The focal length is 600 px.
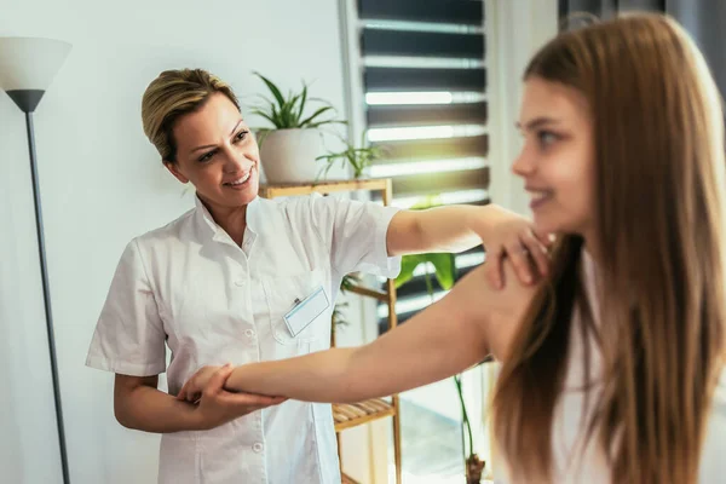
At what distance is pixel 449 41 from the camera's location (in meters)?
2.89

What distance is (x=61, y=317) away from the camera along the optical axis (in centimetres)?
211

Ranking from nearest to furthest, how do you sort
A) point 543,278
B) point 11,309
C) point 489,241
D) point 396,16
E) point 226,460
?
1. point 543,278
2. point 489,241
3. point 226,460
4. point 11,309
5. point 396,16

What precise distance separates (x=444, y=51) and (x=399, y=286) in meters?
1.14

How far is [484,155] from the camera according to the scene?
3.08m

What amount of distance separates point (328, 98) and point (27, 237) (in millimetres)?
1271

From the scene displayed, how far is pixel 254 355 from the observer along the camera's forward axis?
135cm

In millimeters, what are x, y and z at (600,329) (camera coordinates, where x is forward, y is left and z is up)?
(860, -339, -125)

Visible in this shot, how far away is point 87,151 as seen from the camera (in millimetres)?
2100

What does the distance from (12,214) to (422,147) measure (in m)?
1.70

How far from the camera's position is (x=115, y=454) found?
7.28ft

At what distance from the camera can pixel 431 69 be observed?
284 cm

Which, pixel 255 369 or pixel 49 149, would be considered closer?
pixel 255 369

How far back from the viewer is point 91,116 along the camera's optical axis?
209 cm

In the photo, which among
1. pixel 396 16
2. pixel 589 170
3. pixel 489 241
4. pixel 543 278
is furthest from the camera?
pixel 396 16

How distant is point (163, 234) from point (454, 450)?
2300 mm

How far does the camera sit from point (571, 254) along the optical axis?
91cm

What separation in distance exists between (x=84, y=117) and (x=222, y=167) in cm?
102

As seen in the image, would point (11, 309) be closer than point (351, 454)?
Yes

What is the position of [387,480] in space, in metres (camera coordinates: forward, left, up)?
(2.86, -0.12, -1.13)

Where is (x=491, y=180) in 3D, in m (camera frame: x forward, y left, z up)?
(3.14, -0.67, 0.32)

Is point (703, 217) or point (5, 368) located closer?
point (703, 217)

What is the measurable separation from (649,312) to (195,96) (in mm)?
983
